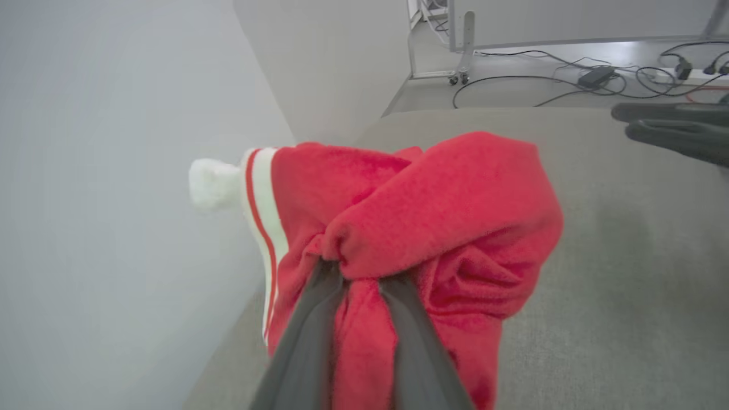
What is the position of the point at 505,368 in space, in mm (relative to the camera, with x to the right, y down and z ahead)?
(106, 127, 202)

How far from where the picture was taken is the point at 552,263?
0.252 m

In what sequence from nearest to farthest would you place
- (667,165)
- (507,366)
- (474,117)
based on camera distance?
(507,366)
(667,165)
(474,117)

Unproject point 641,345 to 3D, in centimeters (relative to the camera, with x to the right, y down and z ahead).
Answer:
(20.9, 11.2, 19.7)

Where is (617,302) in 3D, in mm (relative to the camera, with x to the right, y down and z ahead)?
(210, 87, 220)

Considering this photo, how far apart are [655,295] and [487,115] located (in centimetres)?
35.1

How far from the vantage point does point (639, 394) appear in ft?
0.584

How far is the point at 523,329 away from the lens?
220 millimetres

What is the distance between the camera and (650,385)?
0.180 metres

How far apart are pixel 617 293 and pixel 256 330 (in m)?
0.342

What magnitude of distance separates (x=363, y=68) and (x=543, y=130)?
417 mm

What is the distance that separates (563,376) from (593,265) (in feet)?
0.349

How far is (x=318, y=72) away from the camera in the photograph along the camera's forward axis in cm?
50.7

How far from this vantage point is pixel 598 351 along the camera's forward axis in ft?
0.656

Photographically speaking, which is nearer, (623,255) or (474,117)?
(623,255)

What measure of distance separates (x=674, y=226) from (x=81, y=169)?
1.829 ft

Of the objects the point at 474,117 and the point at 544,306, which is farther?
the point at 474,117

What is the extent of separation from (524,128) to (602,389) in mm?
351

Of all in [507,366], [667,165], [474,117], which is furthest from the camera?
[474,117]

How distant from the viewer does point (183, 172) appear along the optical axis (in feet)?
1.037

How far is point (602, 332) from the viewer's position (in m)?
0.208

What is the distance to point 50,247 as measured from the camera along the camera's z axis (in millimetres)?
225
